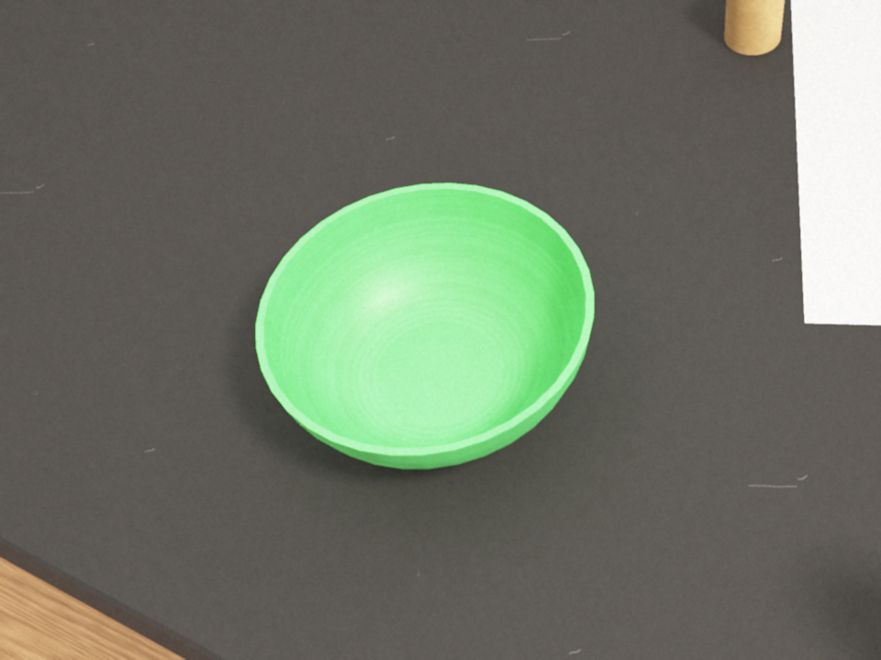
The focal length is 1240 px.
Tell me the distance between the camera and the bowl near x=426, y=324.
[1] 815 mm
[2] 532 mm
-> 2
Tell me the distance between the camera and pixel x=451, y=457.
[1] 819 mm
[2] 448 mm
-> 2
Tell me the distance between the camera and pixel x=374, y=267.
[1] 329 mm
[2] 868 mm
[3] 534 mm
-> 3
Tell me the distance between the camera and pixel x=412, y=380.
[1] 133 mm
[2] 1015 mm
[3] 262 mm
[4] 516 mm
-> 4
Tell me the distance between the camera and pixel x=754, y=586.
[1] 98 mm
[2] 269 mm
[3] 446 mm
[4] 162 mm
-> 3
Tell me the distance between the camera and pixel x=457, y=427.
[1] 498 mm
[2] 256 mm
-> 1
